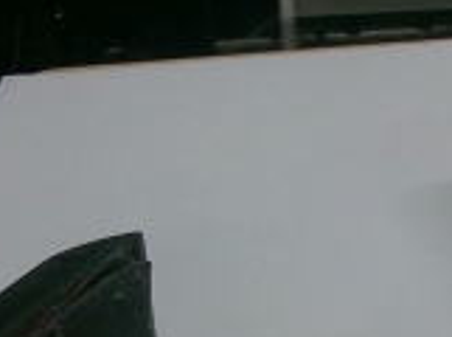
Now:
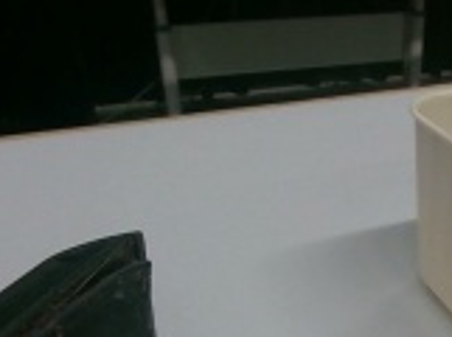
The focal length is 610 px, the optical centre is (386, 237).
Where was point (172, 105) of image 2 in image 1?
[288, 43]
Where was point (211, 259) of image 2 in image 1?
[351, 190]
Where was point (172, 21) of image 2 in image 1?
out of view
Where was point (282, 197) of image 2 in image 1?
[417, 135]
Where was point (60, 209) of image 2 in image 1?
[207, 132]
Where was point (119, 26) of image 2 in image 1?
out of view
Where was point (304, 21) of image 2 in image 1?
out of view
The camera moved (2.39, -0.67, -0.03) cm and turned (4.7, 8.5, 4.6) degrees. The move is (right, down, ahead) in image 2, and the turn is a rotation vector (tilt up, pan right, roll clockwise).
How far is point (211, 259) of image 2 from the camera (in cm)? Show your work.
Same point in image 1: (351, 190)
Lens distortion: small
Corrected for the turn = (351, 190) rotated by (-4.7, -8.5, -4.6) degrees = (257, 246)
Shift in x = 257 - 211 = 46 px
Pixels from centre = 257 - 386 = -129 px
Depth = (focal length * move right - pixels from centre * move ahead) / shift = (610 * 2.39 - (-129) * (-0.03)) / 46 = (1457.9 - 3.87) / 46 = 1454.03 / 46 = 31.6 cm
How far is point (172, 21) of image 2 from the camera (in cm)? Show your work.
Same point in image 1: out of view, so can't triangulate
Depth by eye ~ 160.9 cm
